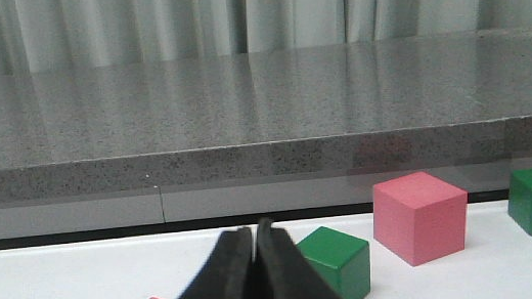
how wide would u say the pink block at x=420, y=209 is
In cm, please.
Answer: Roughly 8.1cm.
